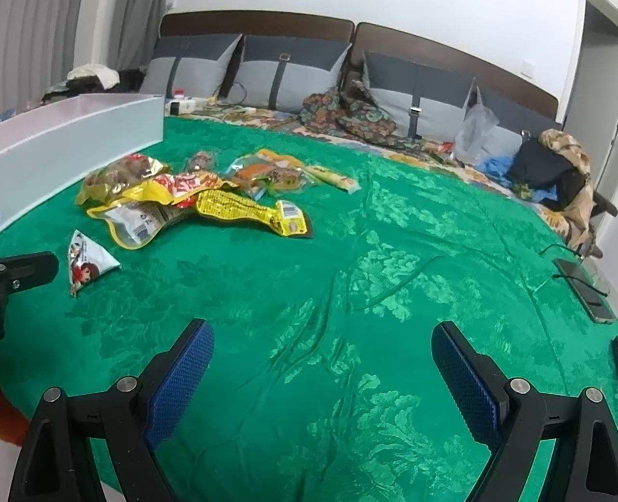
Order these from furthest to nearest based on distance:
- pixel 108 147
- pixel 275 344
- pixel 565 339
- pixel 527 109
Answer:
pixel 527 109 > pixel 108 147 > pixel 565 339 > pixel 275 344

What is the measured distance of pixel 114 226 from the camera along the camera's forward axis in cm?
25.7

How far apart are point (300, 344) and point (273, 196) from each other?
0.24 m

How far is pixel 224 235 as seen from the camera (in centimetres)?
31.7

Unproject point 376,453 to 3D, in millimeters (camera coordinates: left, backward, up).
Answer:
(-41, -154, -130)

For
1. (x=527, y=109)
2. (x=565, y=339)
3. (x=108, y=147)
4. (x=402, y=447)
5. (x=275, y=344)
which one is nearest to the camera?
(x=402, y=447)

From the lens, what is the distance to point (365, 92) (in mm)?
1264

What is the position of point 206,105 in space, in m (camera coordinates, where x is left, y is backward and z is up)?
(0.495, -1.231, 0.688)

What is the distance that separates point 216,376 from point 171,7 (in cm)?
226.1

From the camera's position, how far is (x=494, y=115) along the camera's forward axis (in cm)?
112.3

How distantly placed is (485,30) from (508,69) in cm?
26.6

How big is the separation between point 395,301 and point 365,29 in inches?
61.89

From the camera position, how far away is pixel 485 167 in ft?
3.90

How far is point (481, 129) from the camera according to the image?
3.807 feet

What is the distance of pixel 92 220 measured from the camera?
29.1 centimetres

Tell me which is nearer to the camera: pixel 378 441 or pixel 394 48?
pixel 378 441

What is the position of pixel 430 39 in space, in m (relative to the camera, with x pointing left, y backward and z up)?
(-0.655, -1.215, 1.156)

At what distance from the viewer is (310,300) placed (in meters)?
0.26

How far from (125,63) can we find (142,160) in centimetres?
185.1

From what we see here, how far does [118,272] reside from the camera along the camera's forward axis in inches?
9.34

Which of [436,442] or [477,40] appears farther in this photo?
[477,40]

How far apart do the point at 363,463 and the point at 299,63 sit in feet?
5.01
